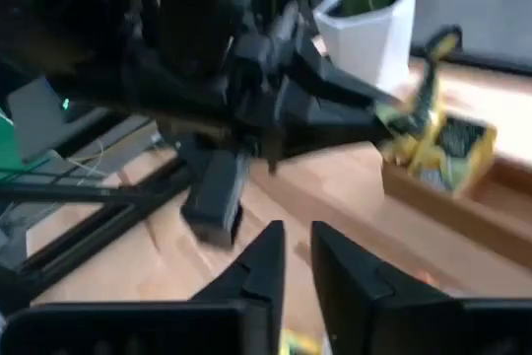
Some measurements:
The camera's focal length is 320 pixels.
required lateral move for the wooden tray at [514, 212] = Right.
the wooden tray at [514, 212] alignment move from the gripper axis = Right 0.232m, then down 0.087m.
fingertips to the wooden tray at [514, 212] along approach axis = 0.189m.
